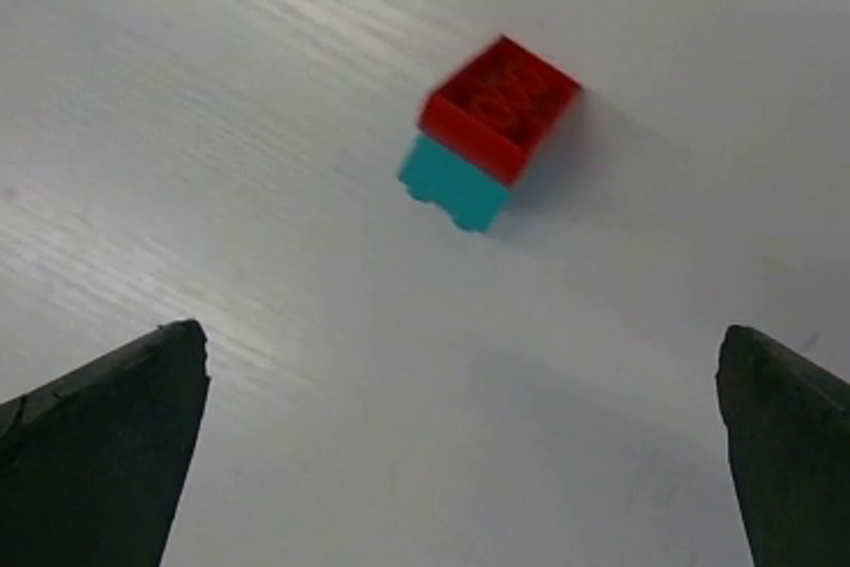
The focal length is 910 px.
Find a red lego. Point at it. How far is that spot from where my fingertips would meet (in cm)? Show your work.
Where the fingertips would meet: at (457, 344), depth ≈ 14.9 cm
Red lego: at (505, 100), depth ≈ 25.7 cm
Forward = object depth − fingertip depth = 25.7 − 14.9 = 10.8 cm
Right of the fingertips ≈ 1.0 cm
Down from the fingertips ≈ -5.6 cm
Total distance = √(forward² + right² + down²) = √(10.8² + 1.0² + (-5.6)²) = 12.2 cm
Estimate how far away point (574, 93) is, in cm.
28.1
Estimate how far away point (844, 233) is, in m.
0.28
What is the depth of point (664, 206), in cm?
28.9
